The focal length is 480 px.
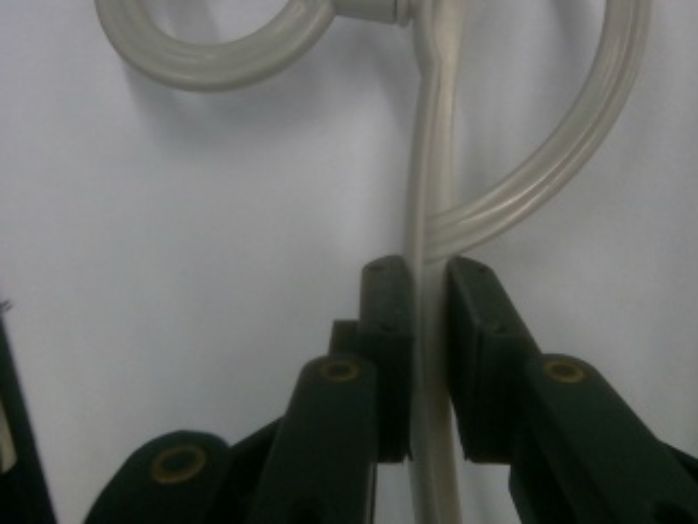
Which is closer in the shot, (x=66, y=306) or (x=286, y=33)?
(x=286, y=33)

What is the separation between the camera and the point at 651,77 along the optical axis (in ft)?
0.406

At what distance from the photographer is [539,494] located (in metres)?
0.061

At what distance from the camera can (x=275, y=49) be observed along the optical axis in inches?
4.08

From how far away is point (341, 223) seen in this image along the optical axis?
5.18 inches

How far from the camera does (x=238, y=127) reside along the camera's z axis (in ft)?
0.457

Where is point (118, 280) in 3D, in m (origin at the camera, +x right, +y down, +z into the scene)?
(-0.065, 0.005, 0.139)

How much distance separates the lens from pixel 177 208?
13.9cm

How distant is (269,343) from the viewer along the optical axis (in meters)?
0.130

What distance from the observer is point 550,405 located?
0.059m

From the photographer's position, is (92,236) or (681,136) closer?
(681,136)

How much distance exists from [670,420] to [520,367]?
0.075m

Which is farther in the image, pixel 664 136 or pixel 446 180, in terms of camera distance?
pixel 664 136

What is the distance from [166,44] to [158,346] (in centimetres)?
7.8

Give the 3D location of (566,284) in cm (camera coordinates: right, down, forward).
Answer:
(5.7, 0.6, 12.1)

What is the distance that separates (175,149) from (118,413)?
76mm

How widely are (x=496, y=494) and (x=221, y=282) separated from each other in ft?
0.290
